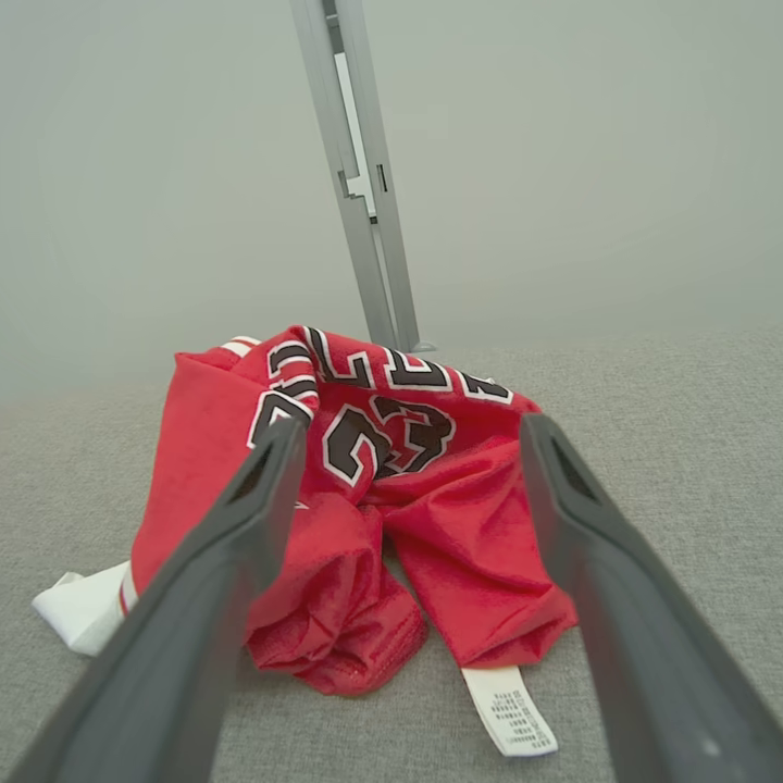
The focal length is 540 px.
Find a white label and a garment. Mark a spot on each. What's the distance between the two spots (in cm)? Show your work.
White label: at (510, 716), depth ≈ 18.3 cm
Garment: at (414, 474), depth ≈ 24.6 cm
Gap in the image plane ≈ 7.9 cm
Depth gap = 24.6 - 18.3 = 6.3 cm
Distance = √(gap in the image plane² + depth gap²) = √(7.9² + 6.3²) = 10.1 cm
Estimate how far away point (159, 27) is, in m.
0.669
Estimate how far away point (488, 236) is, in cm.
72.1
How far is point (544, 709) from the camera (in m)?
0.194
